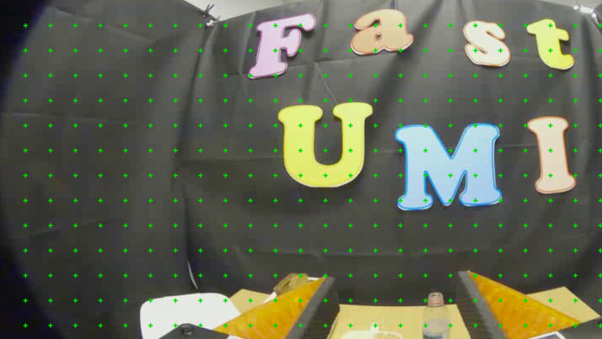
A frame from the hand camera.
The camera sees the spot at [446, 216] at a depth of 31.3 in.
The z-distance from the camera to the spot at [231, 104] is 43.5 in.
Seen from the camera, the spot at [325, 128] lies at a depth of 37.8 in.
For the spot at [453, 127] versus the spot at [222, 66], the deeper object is the spot at [222, 66].
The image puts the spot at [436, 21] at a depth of 31.4 in.
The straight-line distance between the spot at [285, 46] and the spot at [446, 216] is 38.8 in.
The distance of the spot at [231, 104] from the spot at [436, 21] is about 36.3 in.
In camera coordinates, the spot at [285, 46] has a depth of 40.6 in.
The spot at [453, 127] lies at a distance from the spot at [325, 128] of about 17.9 in.
